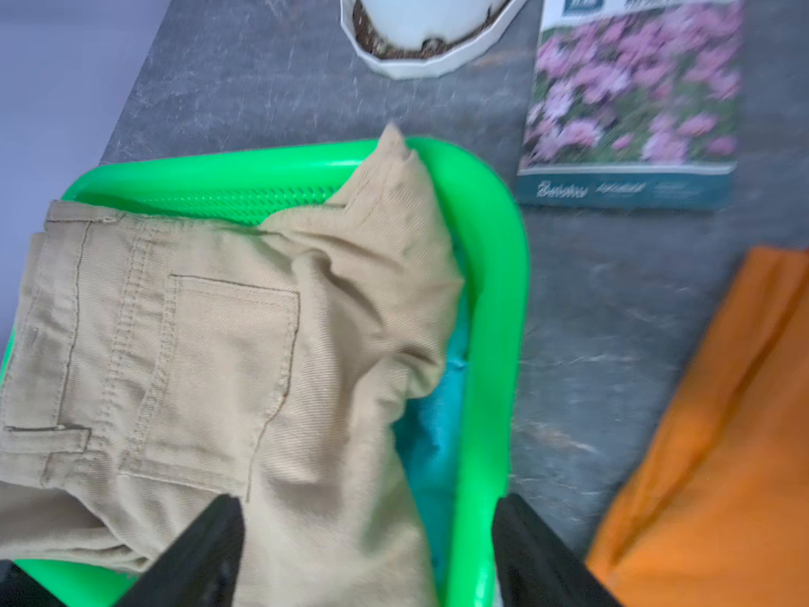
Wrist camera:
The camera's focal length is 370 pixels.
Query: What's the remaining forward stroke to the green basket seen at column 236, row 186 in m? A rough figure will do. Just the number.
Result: 0.18
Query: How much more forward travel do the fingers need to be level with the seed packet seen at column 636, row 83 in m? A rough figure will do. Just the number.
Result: 0.20
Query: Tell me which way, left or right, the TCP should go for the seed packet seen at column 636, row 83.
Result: right
